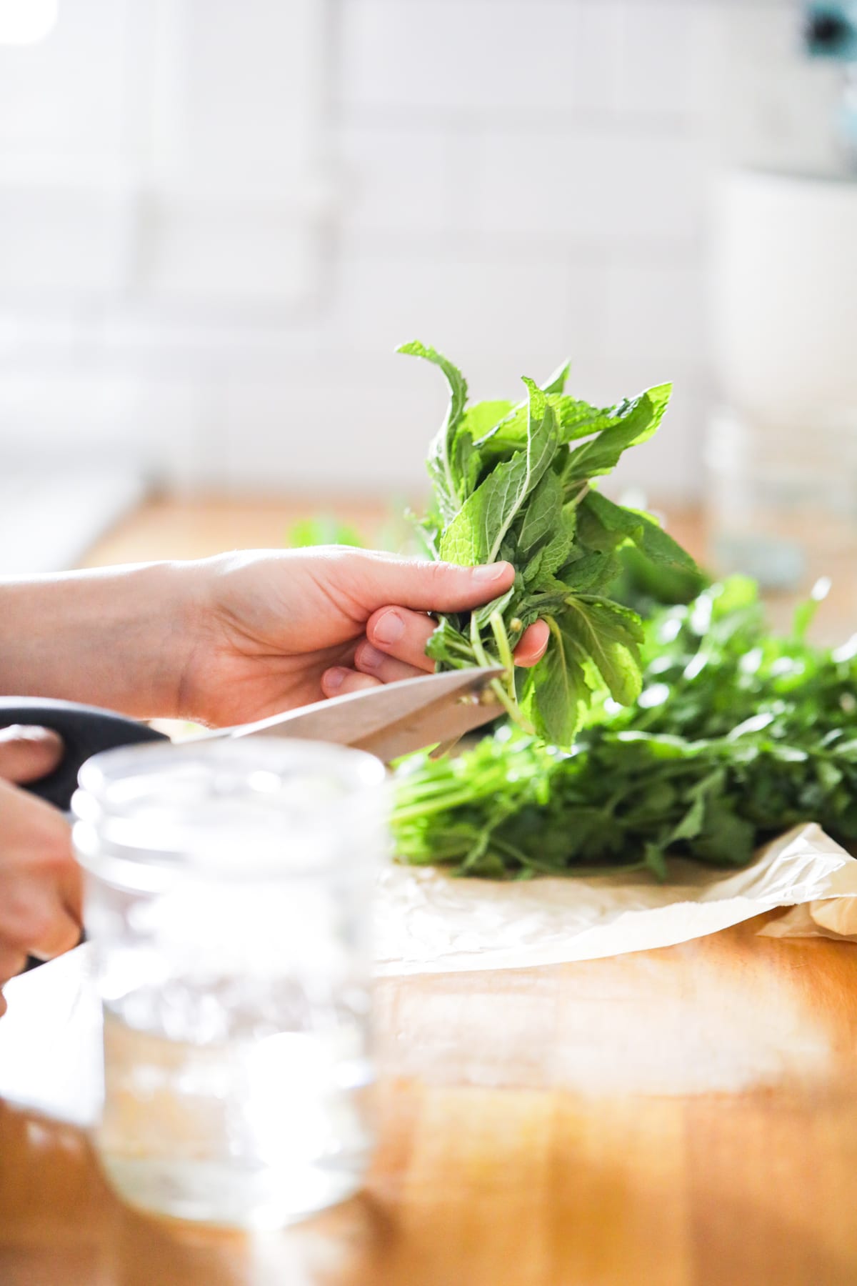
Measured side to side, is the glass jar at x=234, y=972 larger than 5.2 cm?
yes
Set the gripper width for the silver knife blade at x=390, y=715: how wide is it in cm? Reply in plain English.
About 2.3 cm across.
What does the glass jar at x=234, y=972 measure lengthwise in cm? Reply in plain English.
Around 13.3 cm long.
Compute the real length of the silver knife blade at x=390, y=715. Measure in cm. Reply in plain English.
It's about 8.8 cm long.
